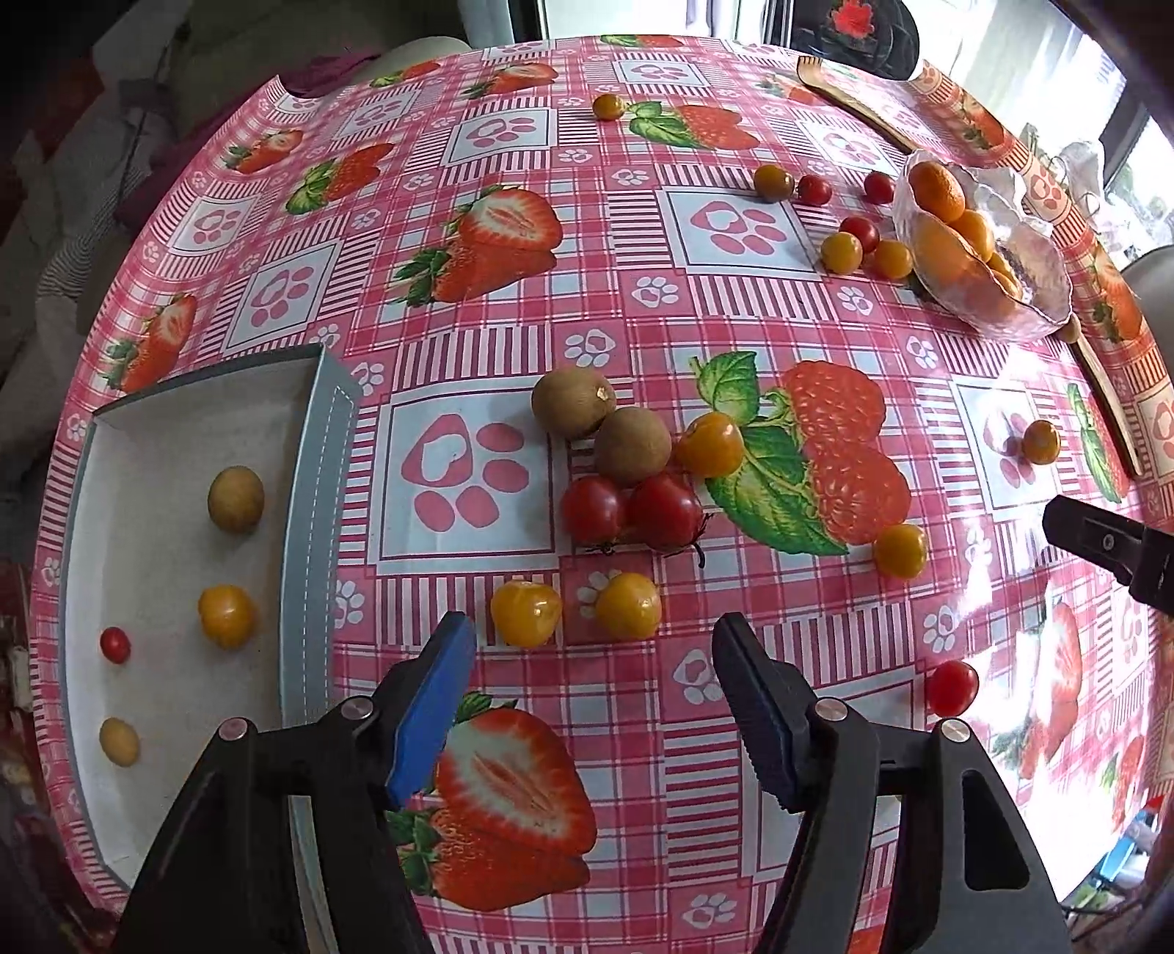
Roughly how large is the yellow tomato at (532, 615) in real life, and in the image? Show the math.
True size ~ 2.0 cm
Edges: (490, 607), (557, 620)
Size in the image = sqrt((557 - 490)**2 + (620 - 607)**2) = 68 px
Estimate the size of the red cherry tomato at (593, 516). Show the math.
True size ~ 2.1 cm
Edges: (584, 477), (601, 545)
Size in the image = sqrt((601 - 584)**2 + (545 - 477)**2) = 70 px
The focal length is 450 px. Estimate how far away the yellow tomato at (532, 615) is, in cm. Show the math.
Depth = focal length * true size / size in the image = 450 * 2.0 / 68 = 13.2 cm
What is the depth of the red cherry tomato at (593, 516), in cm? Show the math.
Depth = focal length * true size / size in the image = 450 * 2.1 / 70 = 13.5 cm
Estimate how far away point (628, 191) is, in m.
0.20
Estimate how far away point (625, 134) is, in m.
0.22
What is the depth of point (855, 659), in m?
0.13
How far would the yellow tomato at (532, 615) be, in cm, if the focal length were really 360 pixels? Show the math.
Depth = focal length * true size / size in the image = 360 * 2.0 / 68 = 10.6 cm
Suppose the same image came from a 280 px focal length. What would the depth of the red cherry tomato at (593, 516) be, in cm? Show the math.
Depth = focal length * true size / size in the image = 280 * 2.1 / 70 = 8.4 cm
